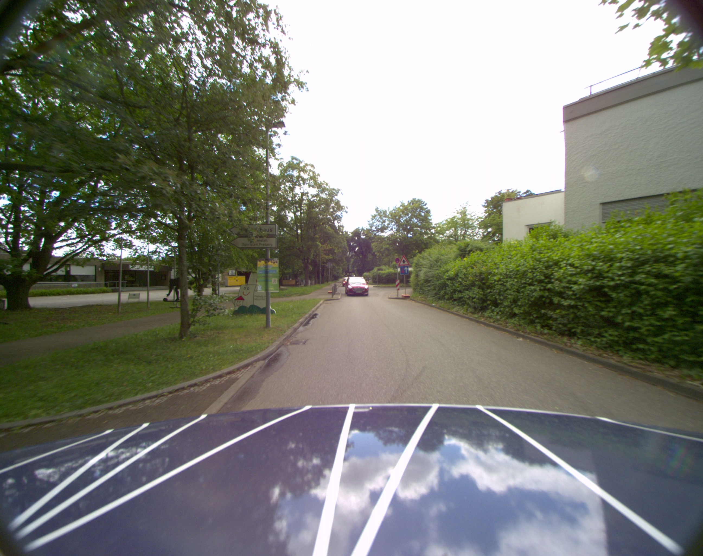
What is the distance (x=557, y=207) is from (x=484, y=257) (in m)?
6.48

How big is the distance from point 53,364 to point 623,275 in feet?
34.6

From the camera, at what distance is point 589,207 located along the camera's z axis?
31.8 ft

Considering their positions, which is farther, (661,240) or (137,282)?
(137,282)

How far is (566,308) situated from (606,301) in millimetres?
761

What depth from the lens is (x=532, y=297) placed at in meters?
6.07

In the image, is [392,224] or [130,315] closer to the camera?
[130,315]

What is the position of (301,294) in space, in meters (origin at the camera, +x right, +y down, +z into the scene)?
(-4.81, 1.29, 23.00)

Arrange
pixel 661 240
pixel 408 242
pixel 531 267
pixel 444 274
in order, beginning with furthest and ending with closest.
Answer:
pixel 408 242 → pixel 444 274 → pixel 531 267 → pixel 661 240

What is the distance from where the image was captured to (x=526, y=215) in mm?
13463

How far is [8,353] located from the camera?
6.29m

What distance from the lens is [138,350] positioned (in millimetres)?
5584

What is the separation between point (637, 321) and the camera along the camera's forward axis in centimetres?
382

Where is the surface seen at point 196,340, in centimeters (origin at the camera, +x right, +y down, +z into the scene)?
(-399, 153, 630)

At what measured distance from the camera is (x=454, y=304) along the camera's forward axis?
36.0 ft

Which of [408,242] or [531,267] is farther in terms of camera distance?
[408,242]

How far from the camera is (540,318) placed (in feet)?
19.3

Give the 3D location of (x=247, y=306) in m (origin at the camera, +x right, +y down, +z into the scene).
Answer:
(-4.53, 1.12, 10.62)

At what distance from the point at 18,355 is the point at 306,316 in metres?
7.50

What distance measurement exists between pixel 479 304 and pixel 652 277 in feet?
15.5

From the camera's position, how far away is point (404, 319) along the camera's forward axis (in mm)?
9422

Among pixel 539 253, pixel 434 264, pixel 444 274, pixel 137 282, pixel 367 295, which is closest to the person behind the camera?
pixel 539 253

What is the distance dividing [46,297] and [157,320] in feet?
84.3
